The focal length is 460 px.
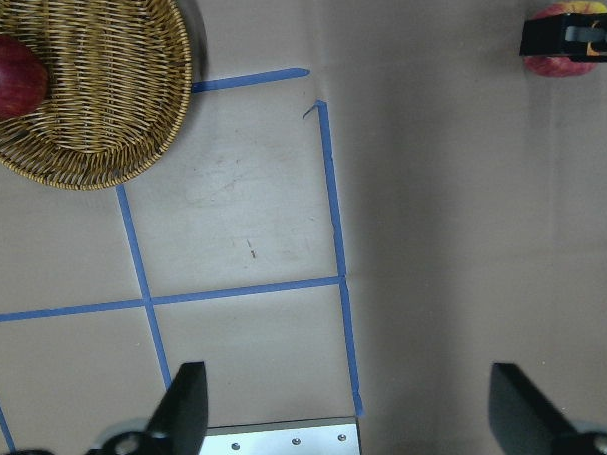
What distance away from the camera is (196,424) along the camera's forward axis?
0.135 m

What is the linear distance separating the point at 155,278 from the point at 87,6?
0.297 m

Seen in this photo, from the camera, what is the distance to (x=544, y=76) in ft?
1.550

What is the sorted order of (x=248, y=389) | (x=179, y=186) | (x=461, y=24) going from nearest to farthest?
(x=461, y=24), (x=179, y=186), (x=248, y=389)

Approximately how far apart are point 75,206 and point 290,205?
0.243 metres

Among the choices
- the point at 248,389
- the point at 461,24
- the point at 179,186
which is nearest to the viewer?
the point at 461,24

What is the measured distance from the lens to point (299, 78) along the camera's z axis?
0.479 m

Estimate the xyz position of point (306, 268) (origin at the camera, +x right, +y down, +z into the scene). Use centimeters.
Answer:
(0.4, 4.8, 53.4)

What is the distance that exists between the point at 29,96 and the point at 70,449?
45.4cm

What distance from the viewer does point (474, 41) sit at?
0.467m

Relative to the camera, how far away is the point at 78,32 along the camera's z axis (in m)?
0.464

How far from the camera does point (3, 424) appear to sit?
0.601 m

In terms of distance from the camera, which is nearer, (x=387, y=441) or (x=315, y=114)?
(x=315, y=114)

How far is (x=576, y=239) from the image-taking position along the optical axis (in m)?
0.518

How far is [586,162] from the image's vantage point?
1.629 ft

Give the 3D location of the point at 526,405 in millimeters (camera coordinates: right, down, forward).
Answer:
(58, 46, 121)

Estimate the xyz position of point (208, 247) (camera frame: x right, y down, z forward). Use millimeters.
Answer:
(-110, 24, 531)

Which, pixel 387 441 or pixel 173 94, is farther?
pixel 387 441

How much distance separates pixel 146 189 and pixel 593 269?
0.515 m

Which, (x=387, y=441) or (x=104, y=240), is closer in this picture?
(x=104, y=240)

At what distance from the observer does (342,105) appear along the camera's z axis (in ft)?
1.593

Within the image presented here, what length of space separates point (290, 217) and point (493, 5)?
0.983ft

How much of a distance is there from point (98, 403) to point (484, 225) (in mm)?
522
